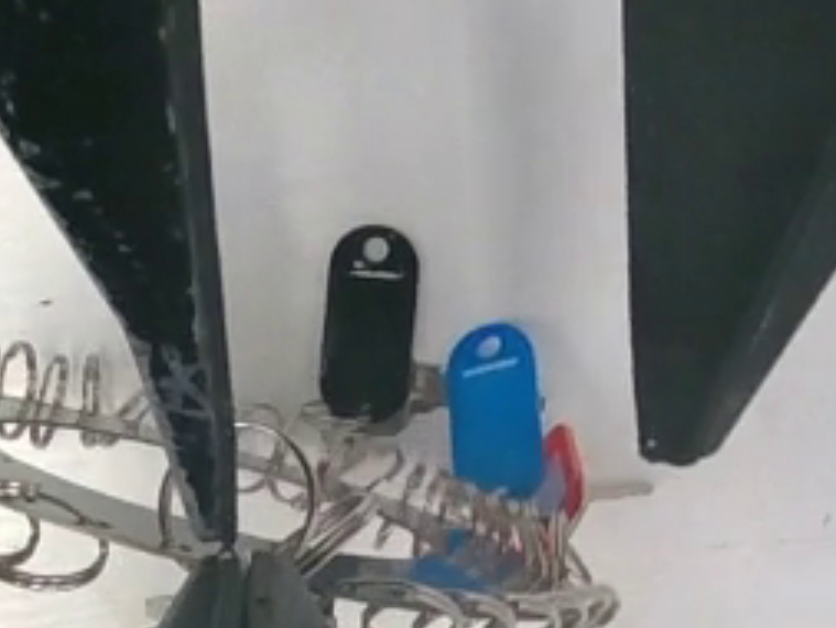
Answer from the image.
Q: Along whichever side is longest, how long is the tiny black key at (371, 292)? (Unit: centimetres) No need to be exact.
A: About 5 cm.
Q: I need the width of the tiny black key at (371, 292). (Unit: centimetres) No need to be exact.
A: About 2 cm.
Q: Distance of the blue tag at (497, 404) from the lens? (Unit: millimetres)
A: About 309 mm.
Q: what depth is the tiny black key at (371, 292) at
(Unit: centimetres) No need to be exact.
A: About 31 cm.
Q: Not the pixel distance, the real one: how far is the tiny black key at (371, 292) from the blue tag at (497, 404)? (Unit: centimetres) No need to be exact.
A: About 4 cm.
